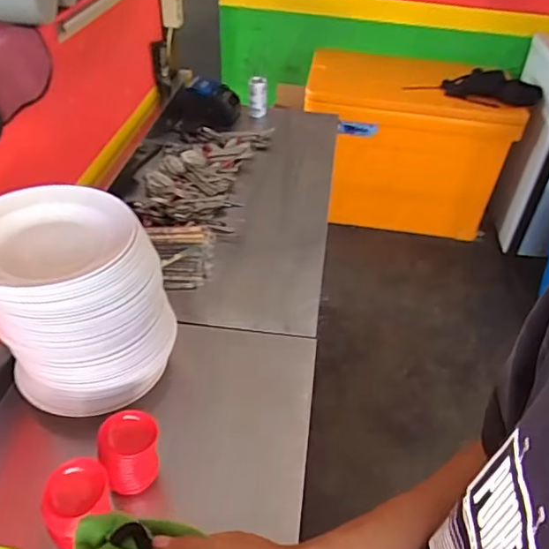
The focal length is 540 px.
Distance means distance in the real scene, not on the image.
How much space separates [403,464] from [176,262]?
3.336 feet

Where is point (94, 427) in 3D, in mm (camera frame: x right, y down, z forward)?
(-267, 228, 804)

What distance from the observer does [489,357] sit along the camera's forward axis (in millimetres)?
2101

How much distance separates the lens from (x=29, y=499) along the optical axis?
2.874 ft

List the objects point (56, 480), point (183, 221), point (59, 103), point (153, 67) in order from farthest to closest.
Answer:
point (153, 67) → point (59, 103) → point (183, 221) → point (56, 480)

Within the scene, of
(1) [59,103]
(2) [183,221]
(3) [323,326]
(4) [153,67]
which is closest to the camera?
(2) [183,221]

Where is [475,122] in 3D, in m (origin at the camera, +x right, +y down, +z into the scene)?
(0.923, -0.699, 2.475)

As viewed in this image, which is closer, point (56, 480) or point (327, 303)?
point (56, 480)

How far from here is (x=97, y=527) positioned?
0.441 m

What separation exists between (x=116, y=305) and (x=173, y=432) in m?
0.265

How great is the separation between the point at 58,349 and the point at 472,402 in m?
1.567

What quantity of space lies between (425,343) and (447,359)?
0.114m

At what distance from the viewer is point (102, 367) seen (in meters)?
0.743

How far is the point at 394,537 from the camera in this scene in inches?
16.26

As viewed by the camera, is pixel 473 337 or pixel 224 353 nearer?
pixel 224 353

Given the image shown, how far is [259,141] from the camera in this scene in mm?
1598

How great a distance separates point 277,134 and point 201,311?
78.4 centimetres

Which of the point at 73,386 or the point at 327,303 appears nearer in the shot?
the point at 73,386

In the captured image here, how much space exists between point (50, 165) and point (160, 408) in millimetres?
897

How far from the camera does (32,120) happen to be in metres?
1.355

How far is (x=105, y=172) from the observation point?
4.721 feet

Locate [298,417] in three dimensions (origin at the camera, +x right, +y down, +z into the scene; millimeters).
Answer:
(40, 239, 886)

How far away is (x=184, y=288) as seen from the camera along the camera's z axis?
1.082 meters
